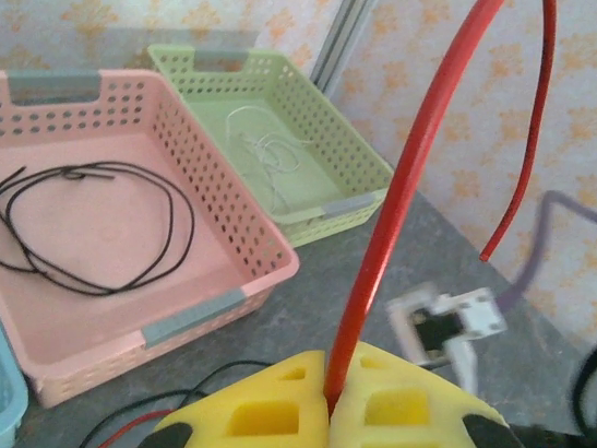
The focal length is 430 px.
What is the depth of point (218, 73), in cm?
59.4
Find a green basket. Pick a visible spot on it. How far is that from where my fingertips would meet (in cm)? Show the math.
Where the fingertips would meet: at (338, 367), depth ~ 9.4 cm
Green basket: at (254, 103), depth ~ 66.2 cm
Ahead = object depth - fingertip depth = 66.2 - 9.4 = 56.8 cm
Right of the fingertips ~ -12.2 cm
Down from the fingertips ~ -19.7 cm
Straight-line distance = sqrt(ahead**2 + right**2 + down**2) = sqrt(56.8**2 + (-12.2)**2 + (-19.7)**2) = 61.3 cm
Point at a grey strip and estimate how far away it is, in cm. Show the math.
Position in the image: (191, 317)
Edge pixels: (144, 338), (243, 296)
Size in the image = sqrt((243 - 144)**2 + (338 - 296)**2) = 108 px
Physical size ~ 7.6 cm
Depth = focal length * physical size / size in the image = 430 * 7.6 / 108 = 30.3 cm
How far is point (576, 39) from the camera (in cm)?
55.2
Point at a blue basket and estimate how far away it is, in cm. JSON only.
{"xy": [7, 385], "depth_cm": 24.3}
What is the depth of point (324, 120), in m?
0.60
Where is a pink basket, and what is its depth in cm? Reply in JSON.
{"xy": [74, 341], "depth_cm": 33.5}
